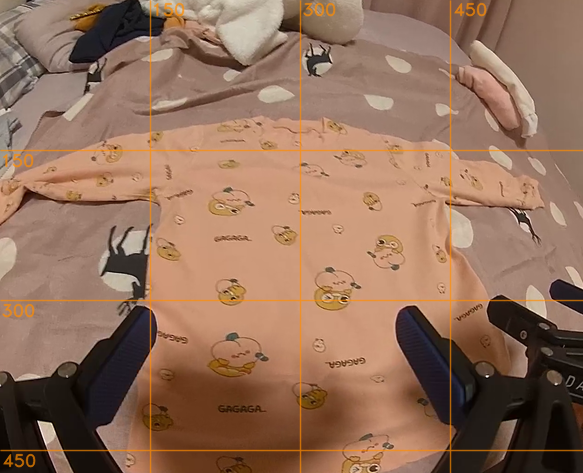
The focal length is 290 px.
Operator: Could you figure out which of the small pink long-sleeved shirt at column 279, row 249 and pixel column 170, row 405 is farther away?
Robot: I think the small pink long-sleeved shirt at column 279, row 249.
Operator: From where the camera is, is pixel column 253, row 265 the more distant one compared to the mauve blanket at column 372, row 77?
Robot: no
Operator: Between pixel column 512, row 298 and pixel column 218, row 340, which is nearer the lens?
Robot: Looks like pixel column 218, row 340.
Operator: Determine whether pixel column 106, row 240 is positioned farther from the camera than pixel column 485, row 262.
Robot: no
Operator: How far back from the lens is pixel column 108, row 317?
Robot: Around 203 millimetres.
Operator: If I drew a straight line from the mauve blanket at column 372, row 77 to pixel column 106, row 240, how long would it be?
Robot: About 568 millimetres.
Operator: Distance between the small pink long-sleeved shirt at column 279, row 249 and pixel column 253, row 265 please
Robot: It comes to 31 millimetres.
